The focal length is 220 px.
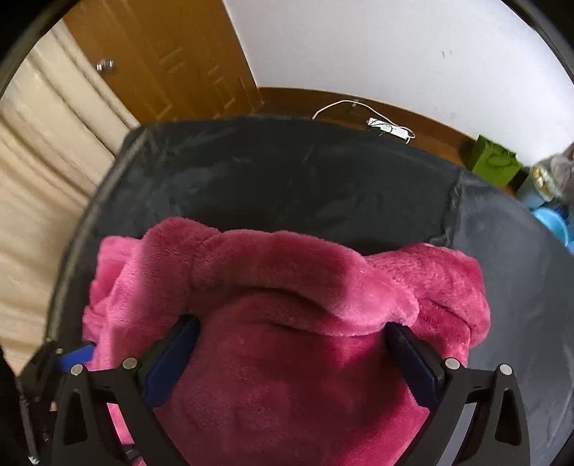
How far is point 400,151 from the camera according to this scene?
0.21 m

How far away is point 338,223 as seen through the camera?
0.20m

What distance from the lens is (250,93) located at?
1.39m

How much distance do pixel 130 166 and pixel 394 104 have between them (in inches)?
53.66

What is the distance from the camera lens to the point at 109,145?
621 millimetres

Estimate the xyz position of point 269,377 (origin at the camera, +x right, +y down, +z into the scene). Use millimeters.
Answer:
(-8, 54, 84)

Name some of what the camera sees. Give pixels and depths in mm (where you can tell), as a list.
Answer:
- blue tub (552, 222)
- wooden door (161, 61)
- green bag (495, 163)
- white power strip (387, 127): 1100 mm

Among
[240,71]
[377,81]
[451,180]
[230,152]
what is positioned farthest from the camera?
[240,71]

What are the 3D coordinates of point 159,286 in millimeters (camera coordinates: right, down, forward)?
(-68, 19, 104)

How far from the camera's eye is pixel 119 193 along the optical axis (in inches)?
11.78

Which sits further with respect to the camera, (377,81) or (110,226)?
(377,81)

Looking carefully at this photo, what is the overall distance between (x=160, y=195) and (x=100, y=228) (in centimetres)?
15.2

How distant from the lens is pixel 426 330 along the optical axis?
99 mm

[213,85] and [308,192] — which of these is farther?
[213,85]

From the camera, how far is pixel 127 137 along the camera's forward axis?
37.9 cm

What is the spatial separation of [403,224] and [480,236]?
0.09 m

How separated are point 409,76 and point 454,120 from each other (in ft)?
1.20

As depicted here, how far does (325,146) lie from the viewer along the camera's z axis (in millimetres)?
233
